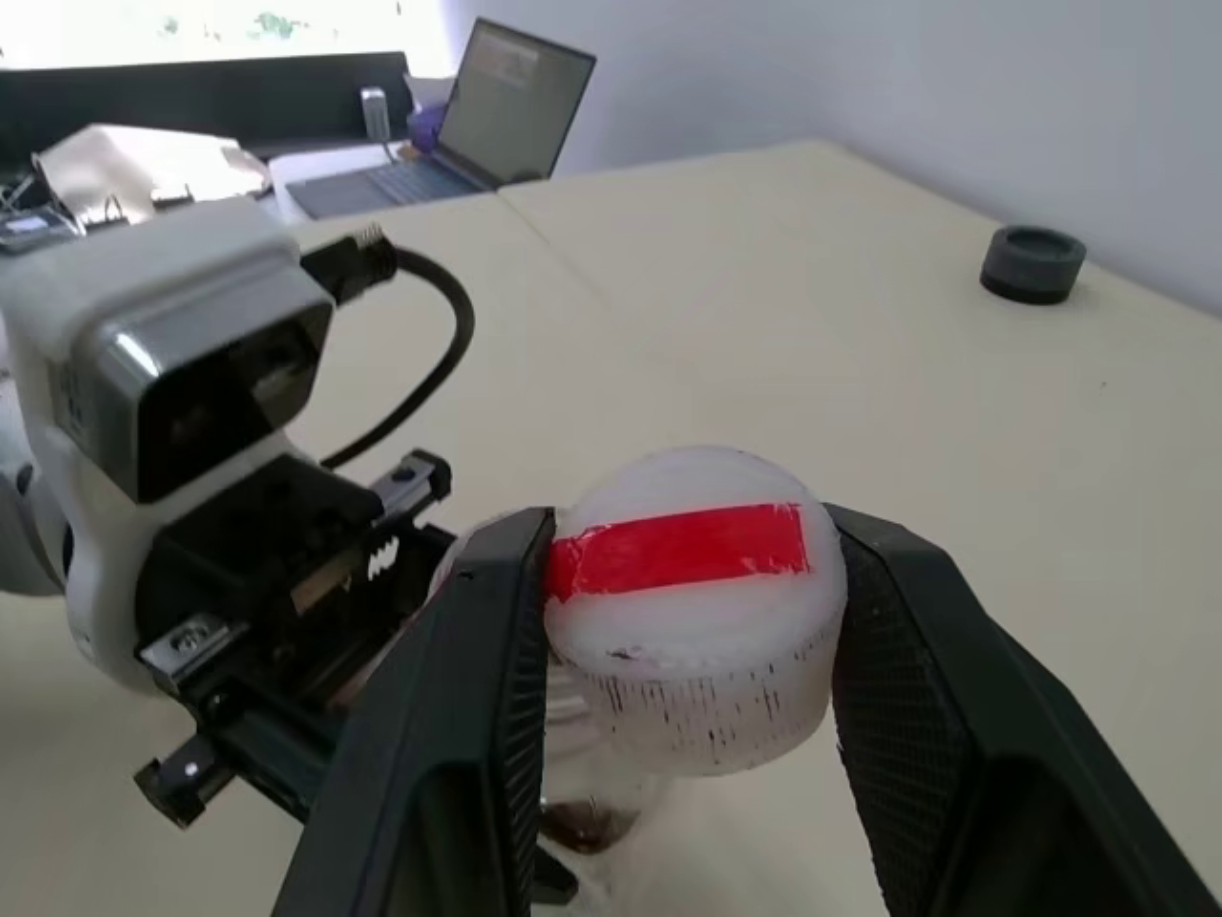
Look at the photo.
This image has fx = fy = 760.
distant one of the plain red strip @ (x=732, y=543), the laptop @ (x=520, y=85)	laptop
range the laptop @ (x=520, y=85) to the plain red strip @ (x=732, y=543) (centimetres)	99.7
